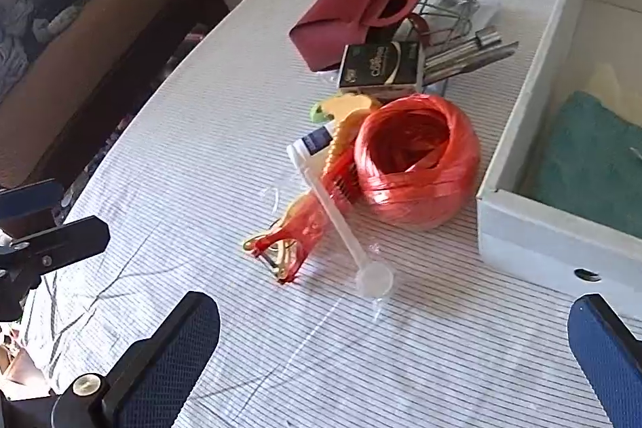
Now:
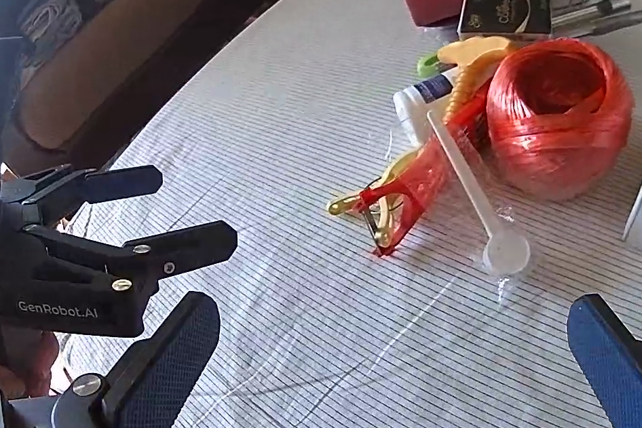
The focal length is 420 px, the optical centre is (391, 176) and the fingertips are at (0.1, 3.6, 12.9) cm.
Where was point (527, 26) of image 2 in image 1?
[396, 77]
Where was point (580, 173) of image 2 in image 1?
[433, 213]
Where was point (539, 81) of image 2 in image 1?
[399, 133]
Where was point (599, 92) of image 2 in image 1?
[445, 144]
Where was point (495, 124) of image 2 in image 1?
[359, 177]
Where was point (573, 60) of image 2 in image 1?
[424, 116]
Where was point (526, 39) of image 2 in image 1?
[394, 89]
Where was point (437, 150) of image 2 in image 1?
[315, 201]
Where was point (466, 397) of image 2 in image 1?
[354, 392]
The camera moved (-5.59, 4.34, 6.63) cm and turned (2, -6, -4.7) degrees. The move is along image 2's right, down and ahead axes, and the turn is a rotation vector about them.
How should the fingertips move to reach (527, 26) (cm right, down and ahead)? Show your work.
Match in image 1: (396, 77)
Lens distortion: too large to triangulate
Depth by eye ≈ 29.6 cm
Right of the camera ≈ 10.4 cm
Down from the camera ≈ -11.5 cm
Offset = (right, down, depth) - fingertips = (10.4, -11.5, 29.6) - (0.1, 3.6, 12.9) = (10.3, -15.1, 16.7) cm
Between the fingers? no
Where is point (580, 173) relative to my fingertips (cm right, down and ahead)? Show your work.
Match in image 1: (433, 213)
Lens distortion: too large to triangulate
Depth by eye ≈ 23.1 cm
Right of the camera ≈ 11.2 cm
Down from the camera ≈ -0.1 cm
Offset = (right, down, depth) - fingertips = (11.2, -0.1, 23.1) - (0.1, 3.6, 12.9) = (11.1, -3.7, 10.2) cm
Between the fingers? no
